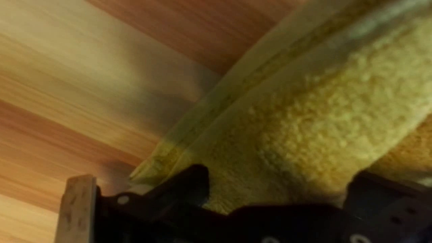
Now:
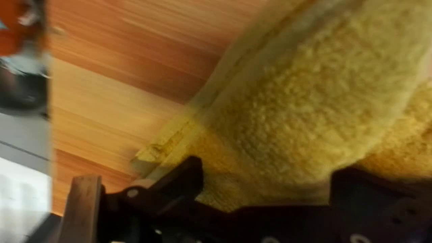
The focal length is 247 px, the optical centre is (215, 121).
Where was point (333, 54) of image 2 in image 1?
moved
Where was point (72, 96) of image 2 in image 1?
out of view
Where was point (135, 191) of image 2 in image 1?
on the gripper
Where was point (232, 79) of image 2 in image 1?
moved
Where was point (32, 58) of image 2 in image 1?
out of view
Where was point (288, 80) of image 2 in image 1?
moved
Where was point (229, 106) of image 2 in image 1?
moved
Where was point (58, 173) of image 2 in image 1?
out of view
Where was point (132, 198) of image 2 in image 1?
on the gripper
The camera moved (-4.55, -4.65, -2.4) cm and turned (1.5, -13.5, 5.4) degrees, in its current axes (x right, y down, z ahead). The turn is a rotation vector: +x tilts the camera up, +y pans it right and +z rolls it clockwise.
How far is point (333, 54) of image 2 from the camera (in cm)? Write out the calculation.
Same point in image 1: it moved, so can't triangulate
Estimated depth: about 9.9 cm
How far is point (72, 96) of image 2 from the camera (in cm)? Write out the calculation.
Same point in image 1: out of view, so can't triangulate
Estimated depth: about 13.8 cm
